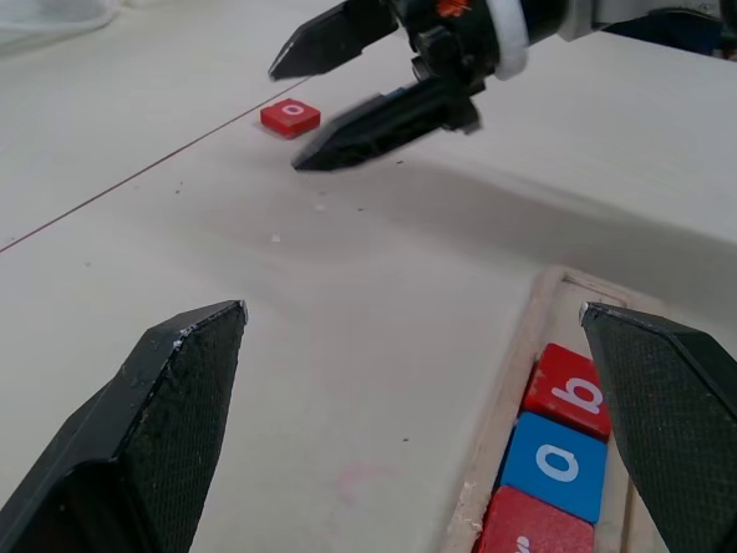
Range to the point at (464,400) (centimeters)? Digits only. 19.0
What's the distance to the red tile near (291,115) from the camera position (centimeters)? Digits only. 32.6
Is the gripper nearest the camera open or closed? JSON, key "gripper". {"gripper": "open"}
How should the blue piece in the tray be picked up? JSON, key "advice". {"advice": "Grip it gently by two opposite sides and lift straight up, without catching its neighbours or the tray's rim."}
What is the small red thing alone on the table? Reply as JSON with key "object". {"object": "letter tile"}
